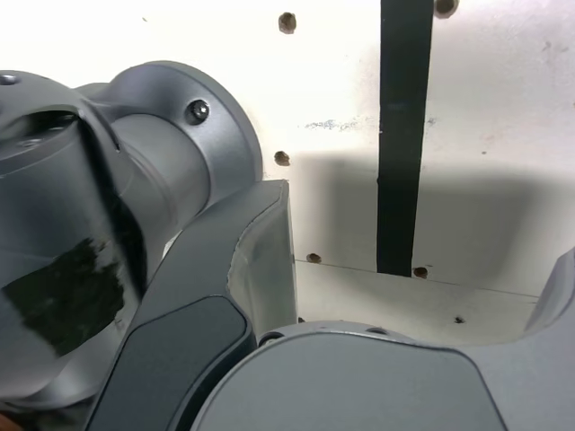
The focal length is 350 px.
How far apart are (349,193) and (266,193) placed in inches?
3.63

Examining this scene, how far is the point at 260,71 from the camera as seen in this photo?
0.562 ft

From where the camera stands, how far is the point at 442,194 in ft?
0.57

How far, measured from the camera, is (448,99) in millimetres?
150

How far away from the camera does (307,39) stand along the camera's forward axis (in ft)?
0.51

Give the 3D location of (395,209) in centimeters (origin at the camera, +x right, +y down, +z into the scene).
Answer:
(5.9, -0.3, 18.7)

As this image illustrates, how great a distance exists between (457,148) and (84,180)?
0.15 metres

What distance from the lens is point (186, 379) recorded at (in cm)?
6.0

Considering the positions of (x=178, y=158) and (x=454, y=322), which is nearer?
(x=178, y=158)

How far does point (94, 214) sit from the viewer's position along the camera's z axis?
124 mm

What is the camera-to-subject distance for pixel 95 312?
0.13m

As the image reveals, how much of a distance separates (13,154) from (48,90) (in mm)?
30

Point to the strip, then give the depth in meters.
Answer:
(403, 135), 0.165 meters

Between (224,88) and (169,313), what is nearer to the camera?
(169,313)

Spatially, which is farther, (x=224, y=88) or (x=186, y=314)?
(x=224, y=88)

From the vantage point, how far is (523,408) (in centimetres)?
4.9

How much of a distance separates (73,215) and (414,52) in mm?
144

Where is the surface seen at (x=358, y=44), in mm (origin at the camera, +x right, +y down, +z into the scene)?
(32, -74, 150)
